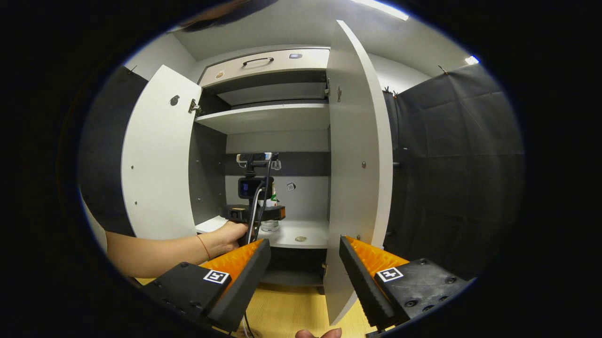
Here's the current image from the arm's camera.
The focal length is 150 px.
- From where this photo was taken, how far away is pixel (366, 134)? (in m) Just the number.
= 0.155
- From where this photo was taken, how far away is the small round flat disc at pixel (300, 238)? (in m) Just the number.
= 0.444
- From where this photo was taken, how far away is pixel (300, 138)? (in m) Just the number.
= 0.680
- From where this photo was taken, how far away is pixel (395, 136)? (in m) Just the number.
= 1.005
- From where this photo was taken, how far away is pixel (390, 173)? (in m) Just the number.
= 0.125
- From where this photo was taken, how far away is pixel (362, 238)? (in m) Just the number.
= 0.150
